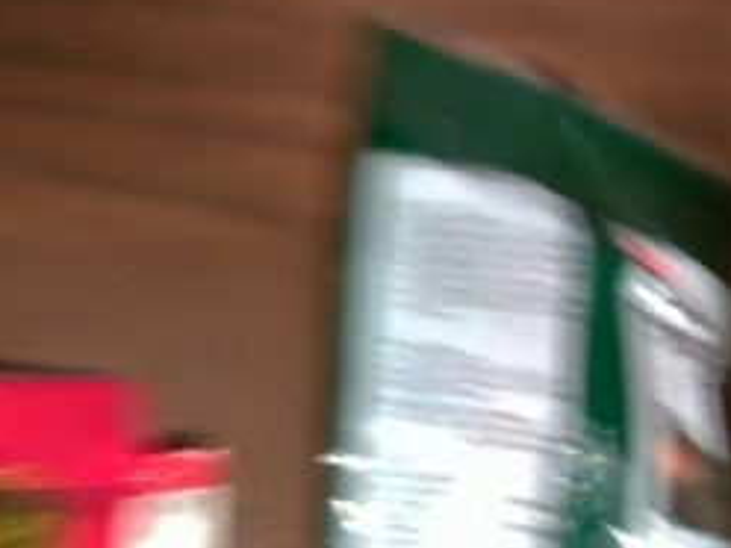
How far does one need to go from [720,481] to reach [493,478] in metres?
0.086

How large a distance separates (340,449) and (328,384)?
18 millimetres

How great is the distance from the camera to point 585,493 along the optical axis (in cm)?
29.9

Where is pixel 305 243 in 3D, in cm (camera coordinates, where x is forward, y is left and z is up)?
(25.9, 1.7, 0.8)

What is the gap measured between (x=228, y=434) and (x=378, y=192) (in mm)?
78

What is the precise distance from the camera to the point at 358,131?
0.876ft

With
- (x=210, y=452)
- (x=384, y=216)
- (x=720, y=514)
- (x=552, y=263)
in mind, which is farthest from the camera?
(x=720, y=514)

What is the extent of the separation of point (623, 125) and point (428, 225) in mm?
74

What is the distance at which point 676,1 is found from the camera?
0.320 meters

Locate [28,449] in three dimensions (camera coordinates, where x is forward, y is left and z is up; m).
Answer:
(0.208, 0.077, -0.040)

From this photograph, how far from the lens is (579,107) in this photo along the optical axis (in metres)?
0.302

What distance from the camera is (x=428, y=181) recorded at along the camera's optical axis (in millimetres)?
277

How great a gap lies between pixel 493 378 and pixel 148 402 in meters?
0.103

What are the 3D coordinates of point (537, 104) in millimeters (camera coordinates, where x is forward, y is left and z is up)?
(295, -47, 48)

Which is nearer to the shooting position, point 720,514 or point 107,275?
point 107,275

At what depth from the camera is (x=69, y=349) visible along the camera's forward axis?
0.227 m

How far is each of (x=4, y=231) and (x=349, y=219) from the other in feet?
0.302

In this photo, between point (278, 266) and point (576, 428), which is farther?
point (576, 428)

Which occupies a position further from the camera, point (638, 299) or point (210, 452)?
point (638, 299)

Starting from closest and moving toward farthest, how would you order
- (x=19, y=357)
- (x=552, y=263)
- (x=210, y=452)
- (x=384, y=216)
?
(x=19, y=357)
(x=210, y=452)
(x=384, y=216)
(x=552, y=263)

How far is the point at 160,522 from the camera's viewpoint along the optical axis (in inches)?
8.89

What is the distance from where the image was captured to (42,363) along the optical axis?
8.79 inches

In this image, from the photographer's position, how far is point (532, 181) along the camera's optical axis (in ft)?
0.962
